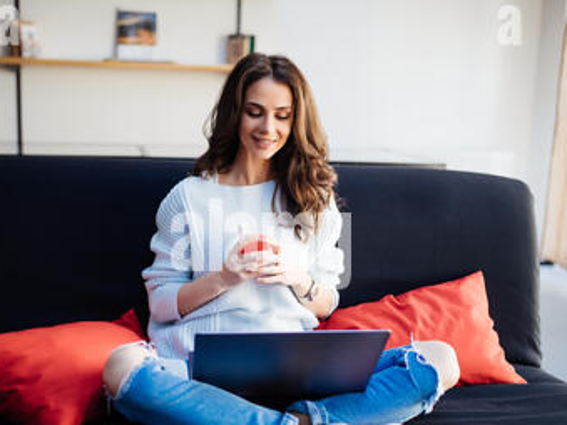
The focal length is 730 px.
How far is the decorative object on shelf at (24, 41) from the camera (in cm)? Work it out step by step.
Edges: (22, 20), (22, 57)
Actual size ≈ 21.6 cm
Apparent size = 57 - 20 = 37 px
Distance = focal length × actual size / apparent size = 730 × 21.6 / 37 = 426.2 cm
